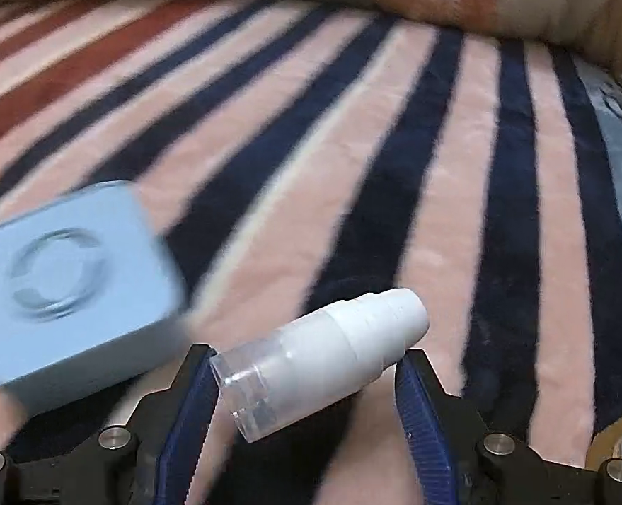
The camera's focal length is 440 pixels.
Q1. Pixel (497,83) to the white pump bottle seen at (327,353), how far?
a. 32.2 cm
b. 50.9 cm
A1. a.

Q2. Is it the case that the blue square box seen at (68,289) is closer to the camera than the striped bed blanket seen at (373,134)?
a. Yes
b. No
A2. a.

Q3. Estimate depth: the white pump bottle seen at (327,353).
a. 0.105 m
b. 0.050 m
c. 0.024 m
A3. a.

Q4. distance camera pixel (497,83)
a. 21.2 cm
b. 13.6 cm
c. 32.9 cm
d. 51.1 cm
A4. c.

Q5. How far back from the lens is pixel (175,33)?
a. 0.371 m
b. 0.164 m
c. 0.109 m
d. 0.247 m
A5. a.

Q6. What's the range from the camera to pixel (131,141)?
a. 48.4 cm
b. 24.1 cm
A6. b.

